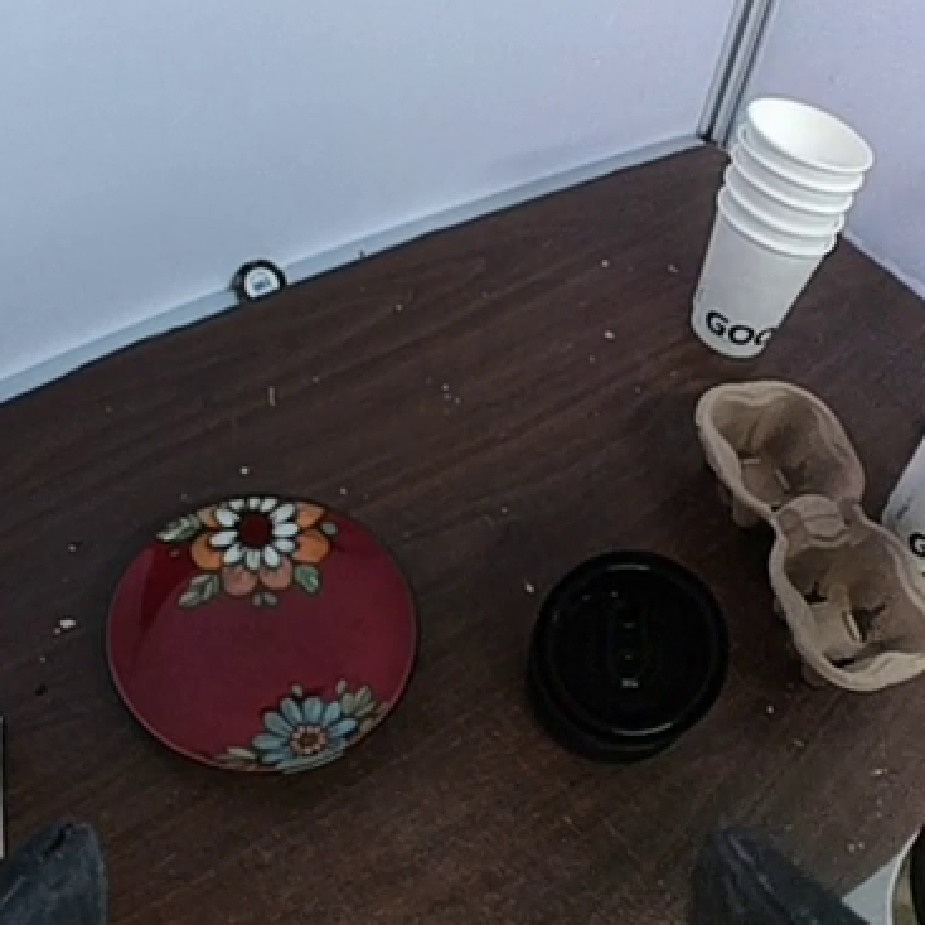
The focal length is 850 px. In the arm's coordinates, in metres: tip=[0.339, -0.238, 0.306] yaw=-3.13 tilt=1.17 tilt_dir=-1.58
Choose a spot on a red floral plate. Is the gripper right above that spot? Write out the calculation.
Red floral plate: at (263, 626)
Where the gripper would land: below the image
Gap right in the image: about -0.053 m
Gap up in the image: about 0.192 m
Image right, in the arm's axes = (cos(yaw), sin(yaw)) = (cos(-3.13), sin(-3.13)) = (-1.000, -0.012)
Image up, in the arm's axes = (-sin(yaw), cos(yaw)) = (0.012, -1.000)
Move = gap right * image right + gap up * image up = -0.053 * (-1.000, -0.012) + 0.192 * (0.012, -1.000) = (0.055, -0.191) m
Target = tip + move = (0.339, -0.238) + (0.055, -0.191) = (0.394, -0.429) m
Distance to move = sqrt(0.055^2 + (-0.191)^2) = 0.199 m
Lined up (within 0.02 m)? 0.199 >= 0.02, so no
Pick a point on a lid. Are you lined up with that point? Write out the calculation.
Lid: at (628, 646)
Where the gripper would land: below the image
Gap right in the image: about 0.119 m
Gap up in the image: about 0.157 m
Image right, in the arm's axes = (cos(yaw), sin(yaw)) = (cos(-3.13), sin(-3.13)) = (-1.000, -0.012)
Image up, in the arm's axes = (-sin(yaw), cos(yaw)) = (0.012, -1.000)
Move = gap right * image right + gap up * image up = 0.119 * (-1.000, -0.012) + 0.157 * (0.012, -1.000) = (-0.117, -0.158) m
Target = tip + move = (0.339, -0.238) + (-0.117, -0.158) = (0.222, -0.396) m
Distance to move = sqrt((-0.117)^2 + (-0.158)^2) = 0.197 m
Lined up (within 0.02 m)? 0.197 >= 0.02, so no
